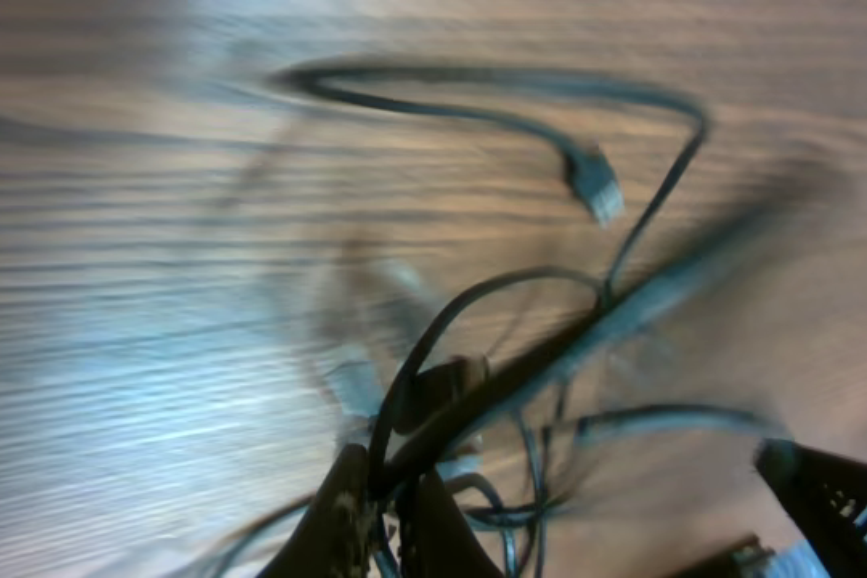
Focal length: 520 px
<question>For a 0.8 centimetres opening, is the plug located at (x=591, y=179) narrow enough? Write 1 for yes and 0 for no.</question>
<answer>0</answer>
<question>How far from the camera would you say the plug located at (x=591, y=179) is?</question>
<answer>around 20.5 centimetres</answer>
